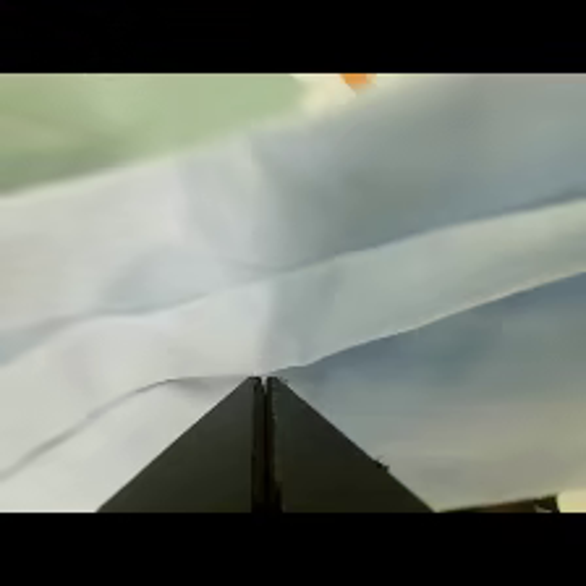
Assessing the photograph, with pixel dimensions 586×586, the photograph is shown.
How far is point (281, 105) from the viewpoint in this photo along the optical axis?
0.316 metres

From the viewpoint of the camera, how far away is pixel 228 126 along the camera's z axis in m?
0.293

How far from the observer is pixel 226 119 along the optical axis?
0.291 m

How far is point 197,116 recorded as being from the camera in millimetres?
279

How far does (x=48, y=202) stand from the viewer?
232 millimetres

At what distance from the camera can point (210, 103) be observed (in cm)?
28.3
